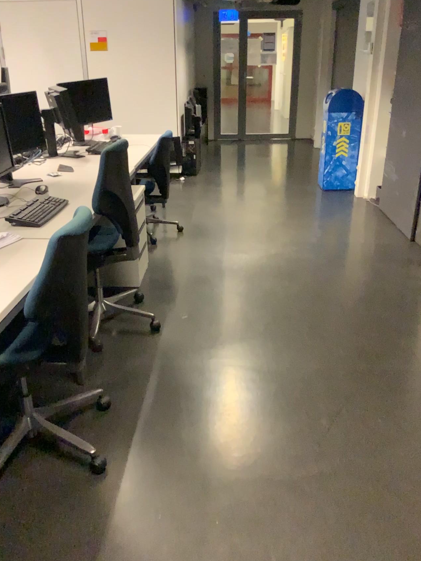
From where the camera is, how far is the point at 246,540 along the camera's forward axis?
1.71 m

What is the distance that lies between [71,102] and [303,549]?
3628mm

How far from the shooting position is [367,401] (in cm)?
238

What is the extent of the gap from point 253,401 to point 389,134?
3.35 meters

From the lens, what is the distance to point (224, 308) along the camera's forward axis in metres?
3.26

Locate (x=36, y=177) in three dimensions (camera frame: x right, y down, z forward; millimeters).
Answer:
(-1118, -664, 3353)

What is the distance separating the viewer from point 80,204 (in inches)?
112

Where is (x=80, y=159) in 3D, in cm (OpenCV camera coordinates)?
(-94, -88, 379)

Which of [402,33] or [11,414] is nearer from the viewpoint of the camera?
[11,414]

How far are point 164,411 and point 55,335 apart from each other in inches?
27.4

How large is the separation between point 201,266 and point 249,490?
2193 millimetres

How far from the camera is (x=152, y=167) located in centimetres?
449

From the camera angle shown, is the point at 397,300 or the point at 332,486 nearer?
the point at 332,486

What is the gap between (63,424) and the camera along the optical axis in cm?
225

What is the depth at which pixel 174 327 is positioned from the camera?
120 inches

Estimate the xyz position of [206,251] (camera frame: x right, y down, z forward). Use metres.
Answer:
(-0.03, -0.23, 4.19)

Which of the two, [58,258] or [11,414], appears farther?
[11,414]

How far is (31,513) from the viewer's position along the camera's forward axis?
182 cm

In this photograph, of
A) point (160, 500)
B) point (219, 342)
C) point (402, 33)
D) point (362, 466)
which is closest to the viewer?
point (160, 500)

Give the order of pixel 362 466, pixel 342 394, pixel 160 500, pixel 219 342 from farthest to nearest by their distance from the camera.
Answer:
pixel 219 342
pixel 342 394
pixel 362 466
pixel 160 500

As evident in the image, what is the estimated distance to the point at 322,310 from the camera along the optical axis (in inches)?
127

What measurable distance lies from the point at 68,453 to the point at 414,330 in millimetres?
2009

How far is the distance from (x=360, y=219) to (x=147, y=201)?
6.66ft
